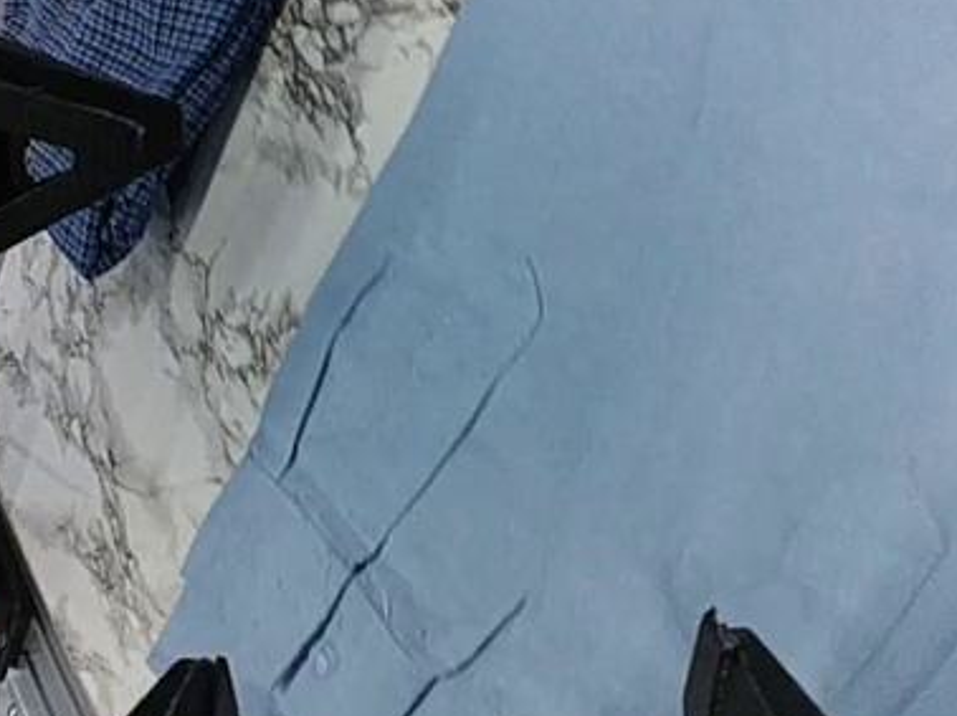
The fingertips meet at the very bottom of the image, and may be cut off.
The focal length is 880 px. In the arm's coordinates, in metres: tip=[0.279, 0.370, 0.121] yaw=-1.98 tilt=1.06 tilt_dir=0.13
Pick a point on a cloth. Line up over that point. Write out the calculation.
Cloth: at (793, 279)
Where the gripper would land: (771, 639)
Offset right in the image ≈ 0.014 m
Offset up in the image ≈ 0.078 m
Image right, in the arm's axes = (cos(yaw), sin(yaw)) = (cos(-1.98), sin(-1.98)) = (-0.398, -0.917)
Image up, in the arm's axes = (-sin(yaw), cos(yaw)) = (0.917, -0.398)
Move = offset right × image right + offset up × image up = 0.014 × (-0.398, -0.917) + 0.078 × (0.917, -0.398) = (0.066, -0.044) m
Goal = tip + move = (0.279, 0.370) + (0.066, -0.044) = (0.345, 0.326) m
Length of the move = √(0.066² + (-0.044)²) = 0.079 m
Lined up before moving (within 0.02 m)? 0.079 ≥ 0.02, so no
